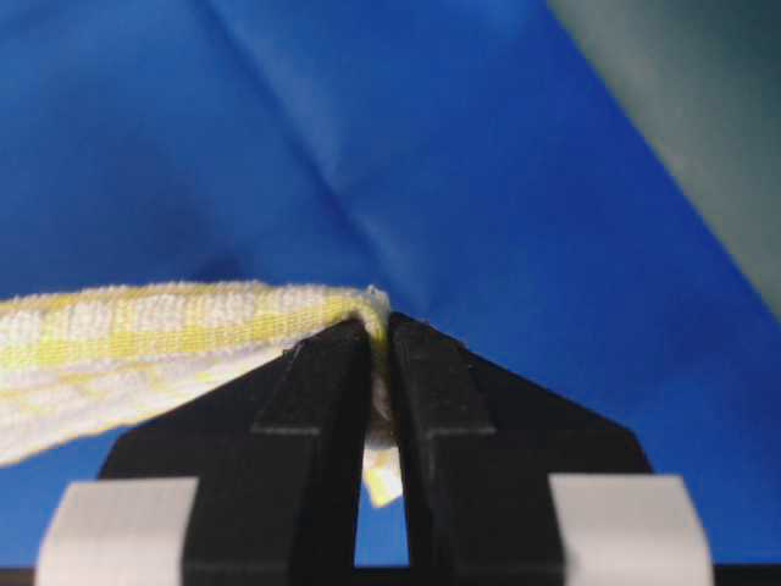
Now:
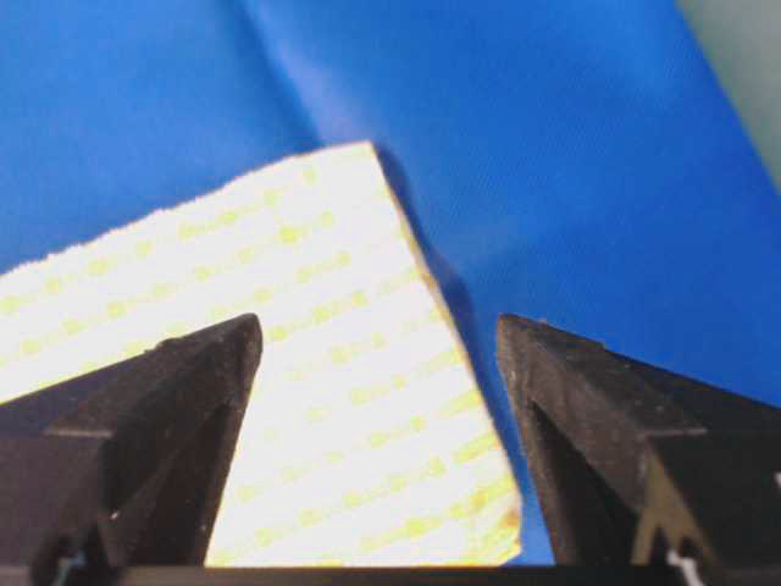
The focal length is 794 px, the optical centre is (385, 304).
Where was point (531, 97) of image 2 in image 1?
[423, 35]
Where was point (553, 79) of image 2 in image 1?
[438, 22]
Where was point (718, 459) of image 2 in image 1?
on the gripper
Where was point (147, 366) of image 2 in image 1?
on the gripper
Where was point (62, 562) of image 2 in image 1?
on the gripper
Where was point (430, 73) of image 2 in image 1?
[346, 28]
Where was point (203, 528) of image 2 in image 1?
on the gripper
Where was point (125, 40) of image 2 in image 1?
[119, 31]
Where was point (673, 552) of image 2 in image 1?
on the gripper
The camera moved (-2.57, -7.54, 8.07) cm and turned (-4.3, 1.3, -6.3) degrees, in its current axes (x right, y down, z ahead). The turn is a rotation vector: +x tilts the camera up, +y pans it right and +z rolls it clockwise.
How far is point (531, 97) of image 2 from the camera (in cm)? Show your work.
In image 1: (423, 35)
Lens distortion: small
Corrected for the turn = (423, 35) rotated by (4.3, -1.3, 6.3) degrees = (439, -28)
Disparity in y = -28 - 97 = -125 px
Pixels from centre = -28 - 304 = -332 px
Depth = (focal length * move down - pixels from centre * move ahead) / disparity = (794 * (-7.54) - (-332) * 8.07) / (-125) = (-5986.76 - (-2679.24)) / (-125) = -3307.52 / (-125) = 26.5 cm
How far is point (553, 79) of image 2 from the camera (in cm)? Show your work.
In image 1: (438, 22)
Lens distortion: small
Corrected for the turn = (438, 22) rotated by (4.3, -1.3, 6.3) degrees = (456, -40)
Disparity in y = -40 - 79 = -119 px
Pixels from centre = -40 - 304 = -344 px
Depth = (focal length * move down - pixels from centre * move ahead) / disparity = (794 * (-7.54) - (-344) * 8.07) / (-119) = (-5986.76 - (-2776.08)) / (-119) = -3210.68 / (-119) = 27.0 cm
